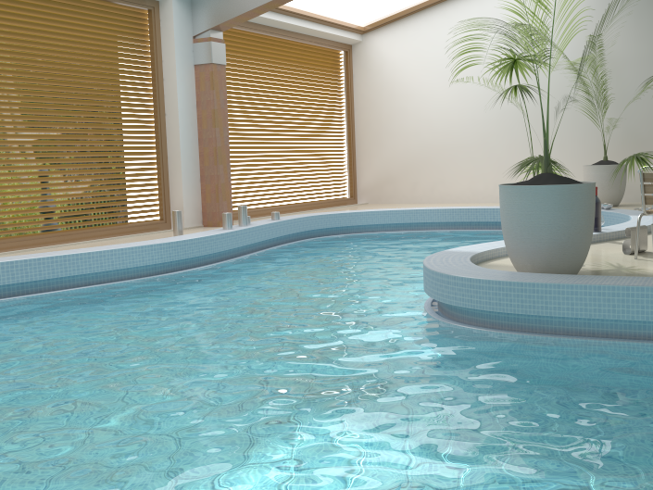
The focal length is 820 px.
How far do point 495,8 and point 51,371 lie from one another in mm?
11418

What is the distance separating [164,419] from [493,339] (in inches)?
84.2

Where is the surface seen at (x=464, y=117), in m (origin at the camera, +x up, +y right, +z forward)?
(2.28, 2.46, 14.50)

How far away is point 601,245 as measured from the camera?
732cm

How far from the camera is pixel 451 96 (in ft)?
47.8

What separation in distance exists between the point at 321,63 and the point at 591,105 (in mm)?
4969

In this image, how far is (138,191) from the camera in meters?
11.0

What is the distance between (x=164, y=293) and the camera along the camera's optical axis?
7.30 metres

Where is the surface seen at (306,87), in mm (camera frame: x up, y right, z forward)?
(2787, -356, 14536)

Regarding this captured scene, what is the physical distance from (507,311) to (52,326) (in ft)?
10.5

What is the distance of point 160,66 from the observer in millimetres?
10922

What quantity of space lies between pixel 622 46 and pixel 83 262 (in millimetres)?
9406

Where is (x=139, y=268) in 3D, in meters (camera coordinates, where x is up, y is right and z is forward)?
(-0.23, -1.87, 8.35)

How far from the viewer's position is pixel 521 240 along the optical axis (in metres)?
5.47

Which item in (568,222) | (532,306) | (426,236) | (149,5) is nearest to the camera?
(532,306)

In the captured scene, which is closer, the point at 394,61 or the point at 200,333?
the point at 200,333

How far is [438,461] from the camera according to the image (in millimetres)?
3003

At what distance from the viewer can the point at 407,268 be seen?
828 cm

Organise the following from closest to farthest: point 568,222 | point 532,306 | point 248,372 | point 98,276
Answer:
point 248,372 < point 532,306 < point 568,222 < point 98,276

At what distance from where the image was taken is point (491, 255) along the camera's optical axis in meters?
6.69

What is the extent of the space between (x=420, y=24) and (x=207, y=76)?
5.22 m

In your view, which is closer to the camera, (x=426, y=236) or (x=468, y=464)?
(x=468, y=464)
